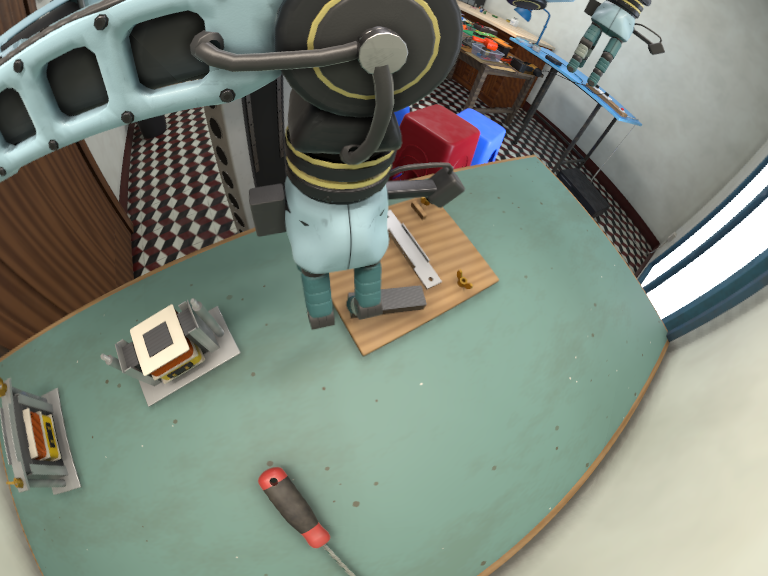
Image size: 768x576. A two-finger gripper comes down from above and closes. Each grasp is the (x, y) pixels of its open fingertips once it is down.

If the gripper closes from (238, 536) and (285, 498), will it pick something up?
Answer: No

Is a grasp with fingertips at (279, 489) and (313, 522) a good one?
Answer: No

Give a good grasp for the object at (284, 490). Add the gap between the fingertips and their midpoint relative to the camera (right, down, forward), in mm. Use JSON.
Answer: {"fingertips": [[277, 516], [315, 494]], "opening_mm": 52, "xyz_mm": [-94, 233, 258]}

